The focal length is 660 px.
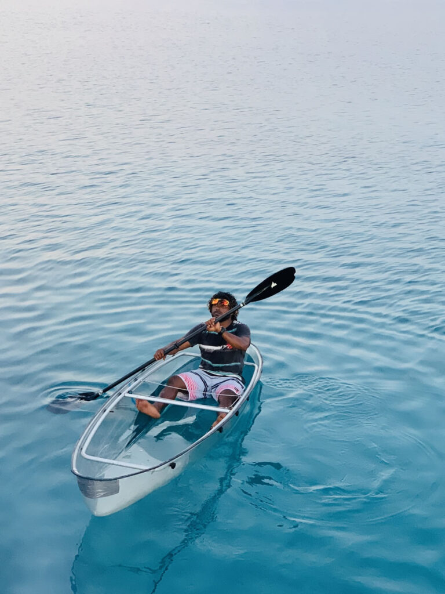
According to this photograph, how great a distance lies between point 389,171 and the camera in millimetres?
19594

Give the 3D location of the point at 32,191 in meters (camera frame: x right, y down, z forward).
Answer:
(-5.55, -3.09, 19.23)

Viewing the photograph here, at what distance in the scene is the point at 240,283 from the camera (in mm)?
12648

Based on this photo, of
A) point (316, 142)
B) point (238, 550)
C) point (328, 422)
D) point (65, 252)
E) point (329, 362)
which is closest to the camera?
point (238, 550)

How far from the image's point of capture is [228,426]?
7.64 m

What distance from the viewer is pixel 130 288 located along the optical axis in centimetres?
1259

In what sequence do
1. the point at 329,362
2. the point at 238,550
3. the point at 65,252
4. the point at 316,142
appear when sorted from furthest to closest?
the point at 316,142 → the point at 65,252 → the point at 329,362 → the point at 238,550

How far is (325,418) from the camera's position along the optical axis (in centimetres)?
809

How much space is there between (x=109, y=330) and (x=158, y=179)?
9.99 meters

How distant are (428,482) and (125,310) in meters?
6.34

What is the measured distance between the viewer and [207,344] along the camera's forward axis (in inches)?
329

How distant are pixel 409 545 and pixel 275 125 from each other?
2157 centimetres

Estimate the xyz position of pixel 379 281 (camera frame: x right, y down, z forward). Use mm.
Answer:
(2937, -299, 12328)

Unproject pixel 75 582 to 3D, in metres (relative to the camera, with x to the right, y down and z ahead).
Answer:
(-1.33, 2.58, 5.95)

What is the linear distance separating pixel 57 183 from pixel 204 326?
1316 cm

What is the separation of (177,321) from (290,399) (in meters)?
3.12

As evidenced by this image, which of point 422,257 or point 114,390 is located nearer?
point 114,390

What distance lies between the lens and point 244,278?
12891 millimetres

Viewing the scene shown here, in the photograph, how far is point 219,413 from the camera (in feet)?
26.0

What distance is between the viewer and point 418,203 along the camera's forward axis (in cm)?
1673

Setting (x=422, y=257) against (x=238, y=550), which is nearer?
(x=238, y=550)

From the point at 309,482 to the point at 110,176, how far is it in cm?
1527

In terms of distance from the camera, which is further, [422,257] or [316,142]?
[316,142]
